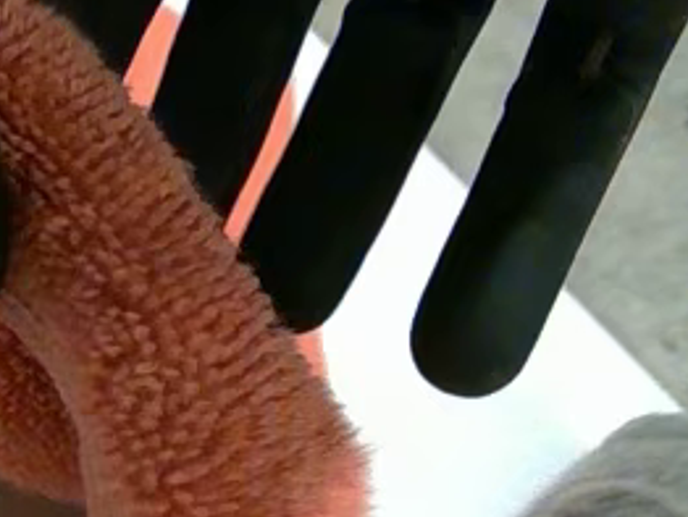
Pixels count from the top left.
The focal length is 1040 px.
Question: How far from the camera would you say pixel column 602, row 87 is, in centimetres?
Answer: 12.7

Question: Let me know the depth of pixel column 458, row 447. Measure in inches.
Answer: 13.2

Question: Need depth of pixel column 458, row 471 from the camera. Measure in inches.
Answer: 12.7

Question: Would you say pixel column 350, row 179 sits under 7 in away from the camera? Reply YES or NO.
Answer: YES

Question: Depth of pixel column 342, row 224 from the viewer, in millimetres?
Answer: 133

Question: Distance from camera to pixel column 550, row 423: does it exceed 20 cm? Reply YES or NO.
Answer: YES

